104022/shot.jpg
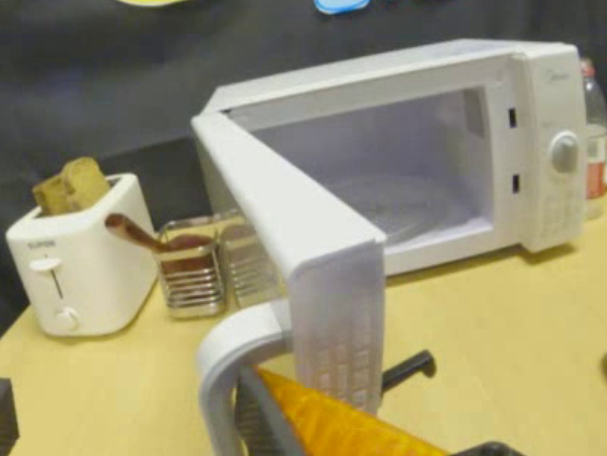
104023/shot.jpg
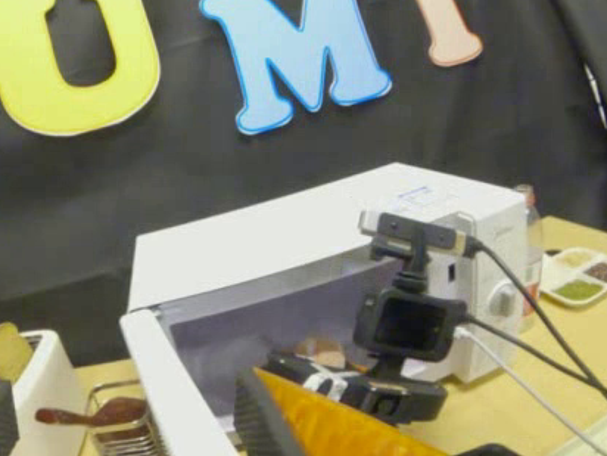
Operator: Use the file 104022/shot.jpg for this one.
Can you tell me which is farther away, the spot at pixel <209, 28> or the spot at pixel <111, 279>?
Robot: The spot at pixel <209, 28>.
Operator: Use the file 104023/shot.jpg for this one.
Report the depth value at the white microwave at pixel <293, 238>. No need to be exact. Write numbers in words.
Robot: Twenty-one inches.
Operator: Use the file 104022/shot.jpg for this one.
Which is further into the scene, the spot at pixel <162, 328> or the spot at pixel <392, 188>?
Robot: The spot at pixel <392, 188>.
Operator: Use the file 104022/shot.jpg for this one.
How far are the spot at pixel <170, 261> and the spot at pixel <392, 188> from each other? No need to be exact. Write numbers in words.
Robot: Thirteen inches.
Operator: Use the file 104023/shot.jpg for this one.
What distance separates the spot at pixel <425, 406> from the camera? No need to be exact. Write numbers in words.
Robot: Thirteen inches.
